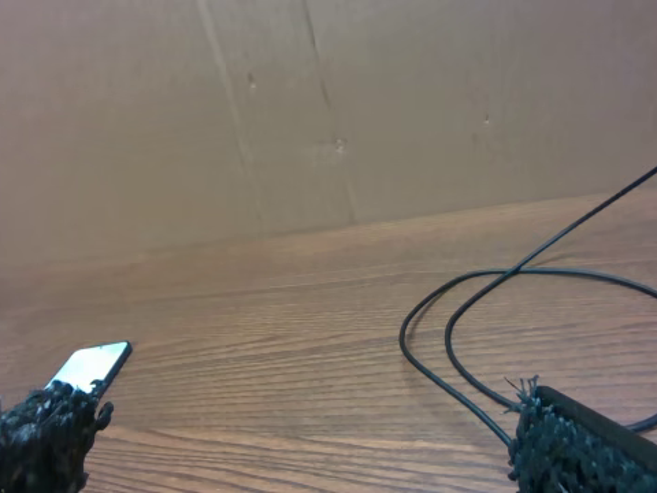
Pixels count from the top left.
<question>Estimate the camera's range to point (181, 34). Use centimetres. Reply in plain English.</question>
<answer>From the lens, point (181, 34) is about 58.8 centimetres away.</answer>
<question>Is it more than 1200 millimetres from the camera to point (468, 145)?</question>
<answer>nope</answer>
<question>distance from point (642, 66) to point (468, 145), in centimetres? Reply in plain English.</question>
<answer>Going straight from point (642, 66) to point (468, 145) covers 18.8 centimetres.</answer>
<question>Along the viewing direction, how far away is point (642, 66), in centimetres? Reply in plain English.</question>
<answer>The distance between the lens and point (642, 66) is 47.8 centimetres.</answer>
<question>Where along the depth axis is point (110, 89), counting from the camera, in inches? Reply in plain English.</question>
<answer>Point (110, 89) lies at roughly 25.5 inches from the camera.</answer>
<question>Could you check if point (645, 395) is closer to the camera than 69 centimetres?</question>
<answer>yep</answer>
